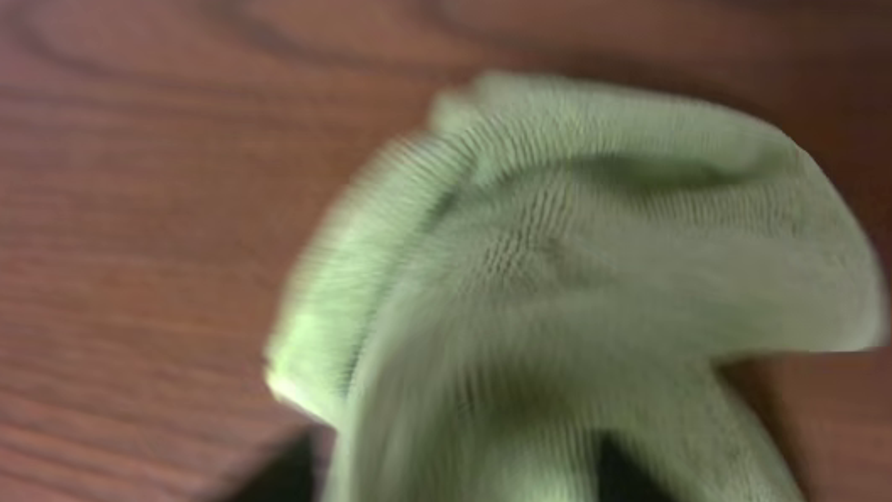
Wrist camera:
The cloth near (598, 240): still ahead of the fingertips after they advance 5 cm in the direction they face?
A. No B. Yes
B.

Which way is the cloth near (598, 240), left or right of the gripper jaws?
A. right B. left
A.

